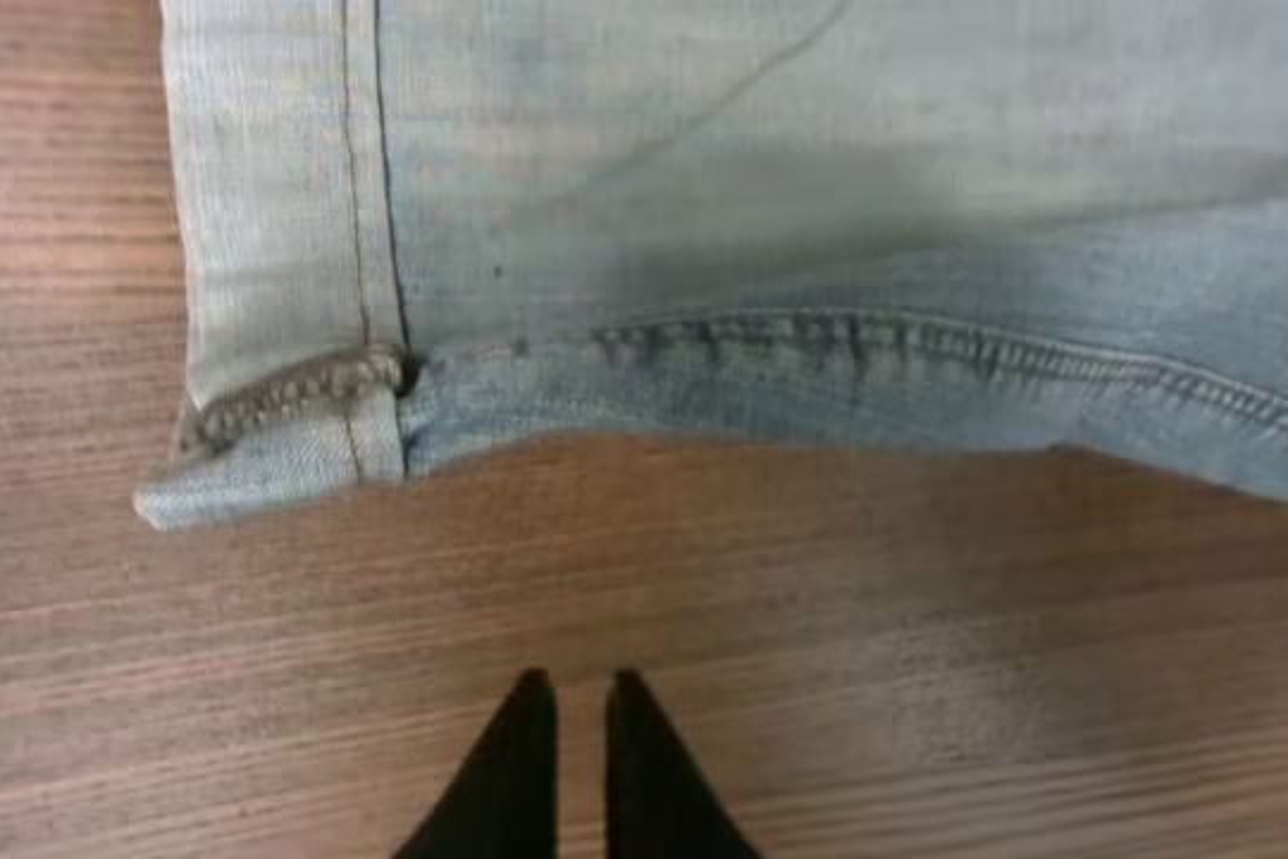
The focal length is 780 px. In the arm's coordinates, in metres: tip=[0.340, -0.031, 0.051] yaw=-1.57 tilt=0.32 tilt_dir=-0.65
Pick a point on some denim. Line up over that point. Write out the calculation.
Denim: at (917, 225)
Where the gripper would land: (519, 534)
Error right in the picture ≈ 0.082 m
Error up in the picture ≈ 0.063 m
Picture right, in the arm's axes = (cos(yaw), sin(yaw)) = (cos(-1.57), sin(-1.57)) = (0.001, -1.000)
Picture up, in the arm's axes = (-sin(yaw), cos(yaw)) = (1.000, 0.001)
Move = error right × picture right + error up × picture up = 0.082 × (0.001, -1.000) + 0.063 × (1.000, 0.001) = (0.063, -0.082) m
Target = tip + move = (0.340, -0.031) + (0.063, -0.082) = (0.403, -0.113) m
Distance to move = √(0.063² + (-0.082)²) = 0.103 m
Already lined up (within 0.02 m)? 0.103 ≥ 0.02, so no
